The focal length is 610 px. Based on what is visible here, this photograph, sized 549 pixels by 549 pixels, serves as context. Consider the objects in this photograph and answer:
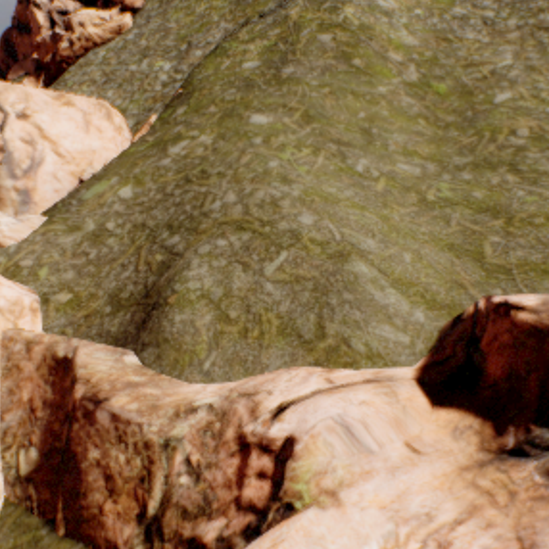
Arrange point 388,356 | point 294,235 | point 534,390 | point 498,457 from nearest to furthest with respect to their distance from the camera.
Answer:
1. point 498,457
2. point 534,390
3. point 388,356
4. point 294,235

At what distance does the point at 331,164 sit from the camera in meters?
24.7

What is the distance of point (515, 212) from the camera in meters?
22.1

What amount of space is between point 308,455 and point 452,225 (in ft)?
40.3

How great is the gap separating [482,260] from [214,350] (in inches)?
365

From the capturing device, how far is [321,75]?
32.2m

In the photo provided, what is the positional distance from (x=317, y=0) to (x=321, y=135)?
631 inches

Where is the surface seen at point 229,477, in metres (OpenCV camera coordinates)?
(-0.97, 4.29, 13.04)

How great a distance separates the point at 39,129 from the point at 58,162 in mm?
1810

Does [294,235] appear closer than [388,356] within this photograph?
No

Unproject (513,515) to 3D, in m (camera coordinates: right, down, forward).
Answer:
(3.99, 4.02, 10.36)

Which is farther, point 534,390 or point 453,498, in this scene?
point 534,390

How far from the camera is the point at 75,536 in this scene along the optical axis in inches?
576

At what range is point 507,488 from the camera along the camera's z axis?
437 inches

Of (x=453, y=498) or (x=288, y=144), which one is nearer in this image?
(x=453, y=498)

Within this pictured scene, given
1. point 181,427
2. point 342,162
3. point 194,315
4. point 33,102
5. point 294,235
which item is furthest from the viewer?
point 33,102

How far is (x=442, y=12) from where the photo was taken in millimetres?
38242

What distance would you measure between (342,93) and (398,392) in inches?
785

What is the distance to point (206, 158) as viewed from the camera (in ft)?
86.5

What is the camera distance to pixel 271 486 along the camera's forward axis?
12.2 m

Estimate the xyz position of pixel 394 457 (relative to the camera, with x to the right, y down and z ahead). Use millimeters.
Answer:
(2446, 3748, 12642)

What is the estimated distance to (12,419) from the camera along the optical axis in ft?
58.7

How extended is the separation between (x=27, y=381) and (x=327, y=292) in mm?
9419
